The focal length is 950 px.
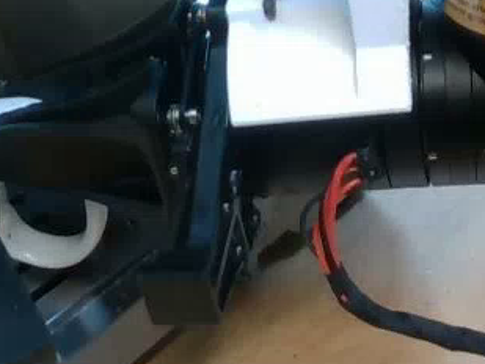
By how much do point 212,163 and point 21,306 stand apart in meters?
0.08

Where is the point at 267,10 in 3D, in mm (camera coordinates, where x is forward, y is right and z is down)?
(268, 7, -48)

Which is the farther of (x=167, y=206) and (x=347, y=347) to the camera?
(x=347, y=347)

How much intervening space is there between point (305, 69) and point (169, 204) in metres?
0.06

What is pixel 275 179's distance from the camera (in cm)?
28.0

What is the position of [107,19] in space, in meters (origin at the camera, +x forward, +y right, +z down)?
(0.468, -0.067, -0.080)

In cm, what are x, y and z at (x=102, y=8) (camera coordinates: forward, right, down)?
(46.2, -6.8, -8.5)

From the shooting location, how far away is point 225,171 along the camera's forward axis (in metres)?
0.26

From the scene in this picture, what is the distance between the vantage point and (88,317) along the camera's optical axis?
0.36 metres

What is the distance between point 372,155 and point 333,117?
17 millimetres

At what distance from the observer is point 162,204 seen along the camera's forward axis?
0.29 meters

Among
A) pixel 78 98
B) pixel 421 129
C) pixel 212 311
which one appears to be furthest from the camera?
pixel 78 98

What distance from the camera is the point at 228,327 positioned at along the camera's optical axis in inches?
16.64

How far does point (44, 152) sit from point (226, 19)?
74mm

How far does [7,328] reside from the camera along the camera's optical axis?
0.18 metres

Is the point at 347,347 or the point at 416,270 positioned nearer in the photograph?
the point at 347,347

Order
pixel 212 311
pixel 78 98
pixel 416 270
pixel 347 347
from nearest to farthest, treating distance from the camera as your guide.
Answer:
pixel 212 311 → pixel 78 98 → pixel 347 347 → pixel 416 270

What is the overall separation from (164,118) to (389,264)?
206mm

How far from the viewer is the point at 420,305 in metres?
0.43

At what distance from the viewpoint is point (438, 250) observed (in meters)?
0.46

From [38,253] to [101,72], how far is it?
0.09 meters

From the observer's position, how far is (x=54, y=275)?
37.1 cm

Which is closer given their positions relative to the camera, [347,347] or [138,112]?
[138,112]
